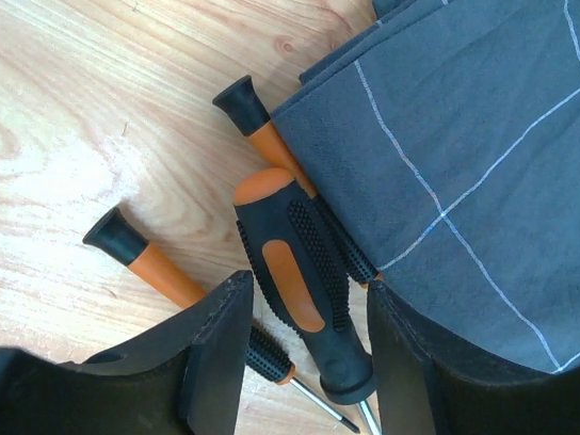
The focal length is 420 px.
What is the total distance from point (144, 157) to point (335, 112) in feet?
0.224

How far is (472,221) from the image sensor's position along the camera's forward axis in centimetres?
15.9

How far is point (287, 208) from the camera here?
5.34 inches

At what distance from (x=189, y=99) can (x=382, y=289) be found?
0.306 ft

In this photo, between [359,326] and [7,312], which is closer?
[7,312]

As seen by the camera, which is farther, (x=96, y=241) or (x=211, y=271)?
(x=211, y=271)

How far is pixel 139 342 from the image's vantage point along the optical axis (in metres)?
0.085

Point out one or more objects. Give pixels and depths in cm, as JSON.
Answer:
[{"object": "dark grey checked cloth", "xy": [496, 134], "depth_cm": 15.9}, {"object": "thick black-and-orange screwdriver", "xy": [299, 272], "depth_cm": 13.9}]

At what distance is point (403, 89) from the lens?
146mm

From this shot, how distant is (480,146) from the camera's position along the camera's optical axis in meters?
0.158

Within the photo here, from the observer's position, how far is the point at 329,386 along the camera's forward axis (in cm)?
16.0

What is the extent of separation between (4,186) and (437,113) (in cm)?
15.1

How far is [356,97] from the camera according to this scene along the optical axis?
0.141 metres

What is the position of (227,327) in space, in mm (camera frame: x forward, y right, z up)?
(106, -16, -28)

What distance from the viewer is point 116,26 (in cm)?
14.2

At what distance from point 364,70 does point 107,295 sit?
0.122 meters

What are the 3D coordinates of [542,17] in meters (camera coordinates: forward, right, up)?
(0.152, 0.094, 0.075)

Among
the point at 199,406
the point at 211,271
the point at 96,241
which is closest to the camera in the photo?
the point at 199,406
